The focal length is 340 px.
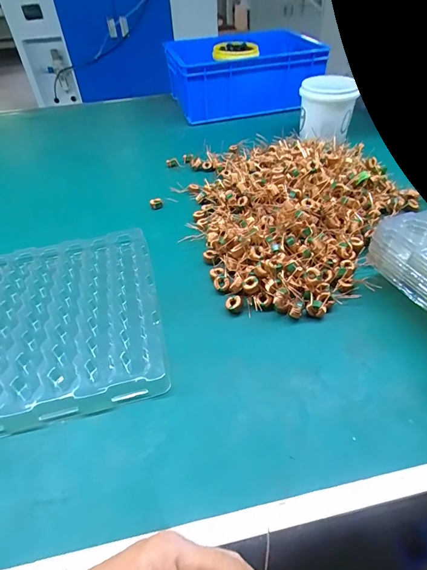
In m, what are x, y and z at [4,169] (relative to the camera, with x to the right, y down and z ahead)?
(-0.679, -0.375, 1.104)

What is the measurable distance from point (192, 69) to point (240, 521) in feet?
2.953

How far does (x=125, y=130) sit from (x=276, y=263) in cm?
94.9

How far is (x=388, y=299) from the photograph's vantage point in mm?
425

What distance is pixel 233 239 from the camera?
478 millimetres

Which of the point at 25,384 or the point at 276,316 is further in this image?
the point at 276,316

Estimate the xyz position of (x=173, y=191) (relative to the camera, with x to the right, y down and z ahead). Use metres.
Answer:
(-0.078, -0.183, 0.666)

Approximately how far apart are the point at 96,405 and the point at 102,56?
8.182ft

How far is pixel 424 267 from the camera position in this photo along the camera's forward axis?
36.7 cm

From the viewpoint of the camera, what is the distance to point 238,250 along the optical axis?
46.6cm

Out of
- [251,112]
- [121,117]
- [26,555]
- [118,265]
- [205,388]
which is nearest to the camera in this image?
[26,555]

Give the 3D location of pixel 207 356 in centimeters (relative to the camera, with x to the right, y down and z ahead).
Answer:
(-0.7, 8.2, 38.6)

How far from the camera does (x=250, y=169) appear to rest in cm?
60.6

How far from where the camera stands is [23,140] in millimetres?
1031

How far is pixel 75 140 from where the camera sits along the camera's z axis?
3.597 feet

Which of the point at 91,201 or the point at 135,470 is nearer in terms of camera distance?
the point at 135,470

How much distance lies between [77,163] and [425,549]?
1370 mm

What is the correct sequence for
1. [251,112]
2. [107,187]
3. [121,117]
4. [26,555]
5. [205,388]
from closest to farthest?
1. [26,555]
2. [205,388]
3. [251,112]
4. [121,117]
5. [107,187]

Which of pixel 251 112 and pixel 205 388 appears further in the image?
pixel 251 112

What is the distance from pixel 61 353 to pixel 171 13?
260.1cm

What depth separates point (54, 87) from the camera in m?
2.337

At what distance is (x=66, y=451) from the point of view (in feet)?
1.029

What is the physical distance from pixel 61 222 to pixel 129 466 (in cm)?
119.9
